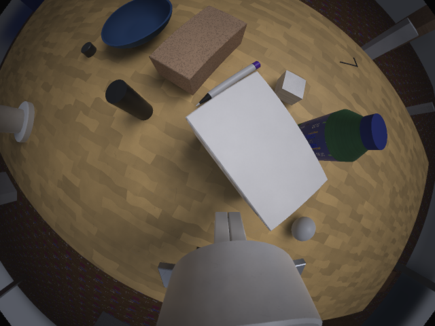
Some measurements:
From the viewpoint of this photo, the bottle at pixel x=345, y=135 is 109 mm away.
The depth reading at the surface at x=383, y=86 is 216 mm.
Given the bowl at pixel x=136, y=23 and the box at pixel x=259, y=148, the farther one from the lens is the bowl.
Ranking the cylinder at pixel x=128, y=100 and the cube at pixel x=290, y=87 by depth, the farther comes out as the cube.
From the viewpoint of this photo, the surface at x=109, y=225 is 194 mm away.
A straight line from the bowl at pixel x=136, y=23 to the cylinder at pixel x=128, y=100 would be 192 mm long.
